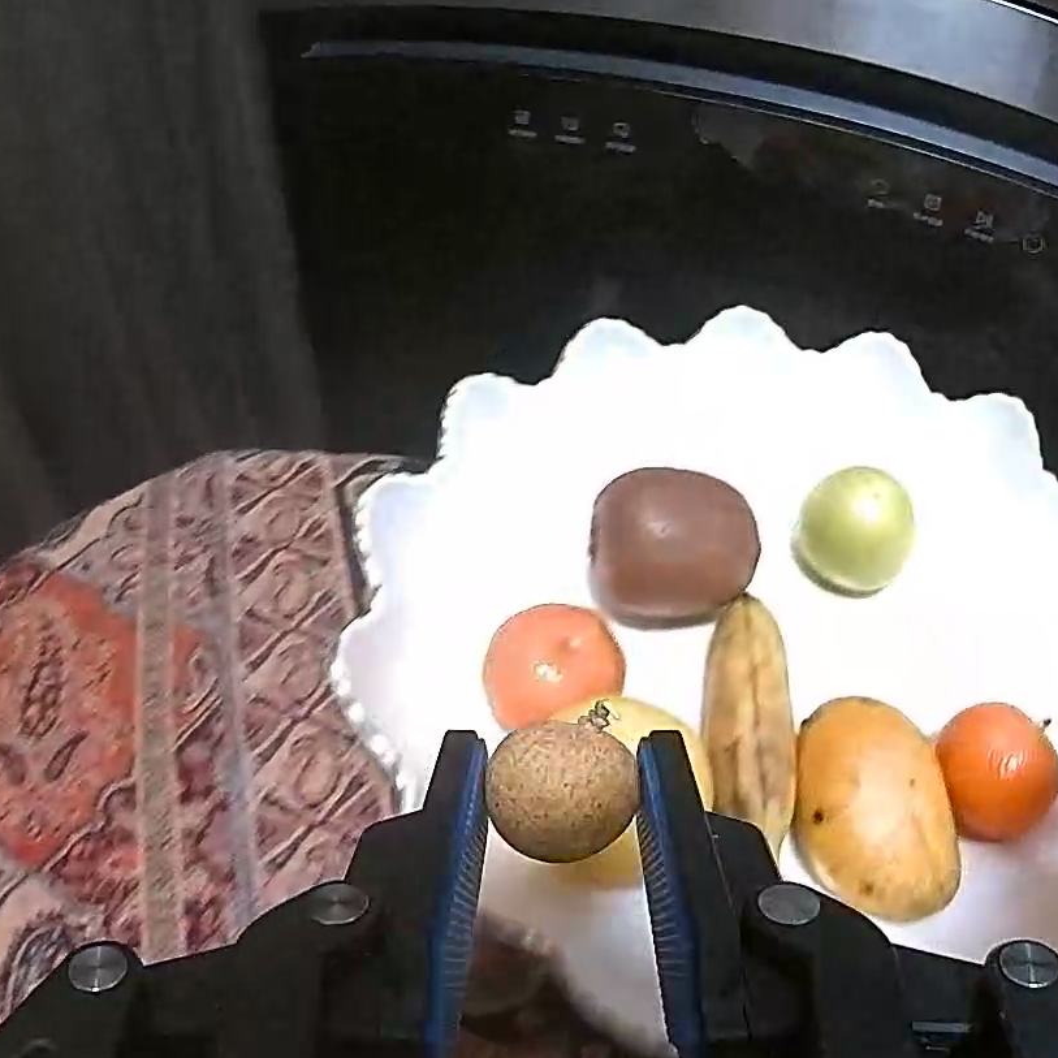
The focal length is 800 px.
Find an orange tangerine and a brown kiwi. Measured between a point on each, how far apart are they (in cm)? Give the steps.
Orange tangerine: at (555, 664), depth ≈ 24.3 cm
Brown kiwi: at (676, 547), depth ≈ 26.8 cm
Offset across the image ≈ 5.4 cm
Depth offset = 26.8 − 24.3 = 2.5 cm
Distance = √(offset across the image² + depth offset²) = √(5.4² + 2.5²) = 6.0 cm
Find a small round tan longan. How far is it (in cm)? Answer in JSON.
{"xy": [561, 790], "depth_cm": 11.2}
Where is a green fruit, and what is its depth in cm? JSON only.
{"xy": [854, 530], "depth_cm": 28.4}
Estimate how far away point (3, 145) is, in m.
0.30
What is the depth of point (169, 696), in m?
0.28
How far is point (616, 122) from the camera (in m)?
0.37
